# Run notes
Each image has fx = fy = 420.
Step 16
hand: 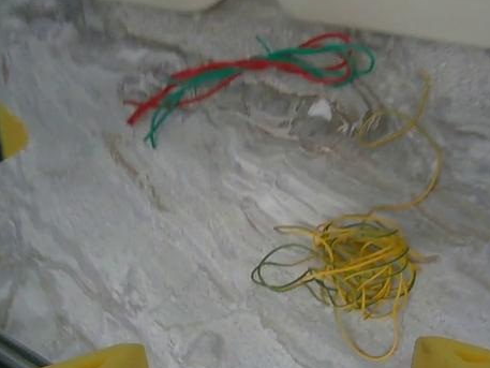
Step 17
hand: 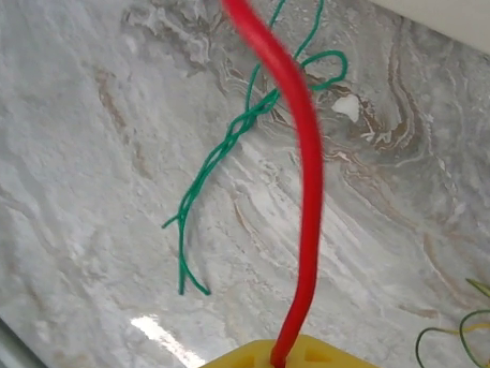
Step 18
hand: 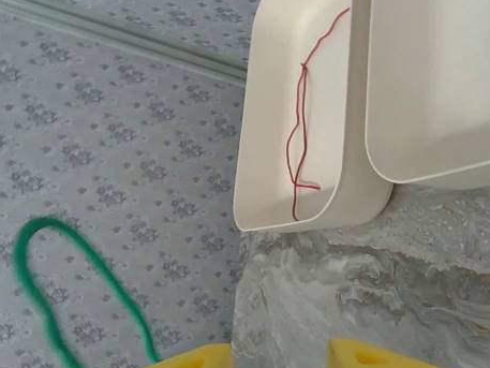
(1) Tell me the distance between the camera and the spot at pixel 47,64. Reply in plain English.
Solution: Around 74.5 cm.
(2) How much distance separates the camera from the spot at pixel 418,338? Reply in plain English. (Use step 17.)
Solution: The depth is 25.1 cm.
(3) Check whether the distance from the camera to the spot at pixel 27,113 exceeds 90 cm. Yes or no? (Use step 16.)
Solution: no
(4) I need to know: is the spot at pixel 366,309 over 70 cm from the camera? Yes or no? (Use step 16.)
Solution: no
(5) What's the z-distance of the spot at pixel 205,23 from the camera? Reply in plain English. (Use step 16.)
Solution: About 43.4 cm.
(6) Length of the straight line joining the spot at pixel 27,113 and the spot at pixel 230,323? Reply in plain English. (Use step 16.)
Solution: Somewhere around 34.9 cm.
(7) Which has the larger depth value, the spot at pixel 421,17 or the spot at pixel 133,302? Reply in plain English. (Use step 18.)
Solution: My answer is the spot at pixel 133,302.
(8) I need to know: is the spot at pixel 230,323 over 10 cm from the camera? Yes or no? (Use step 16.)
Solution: yes
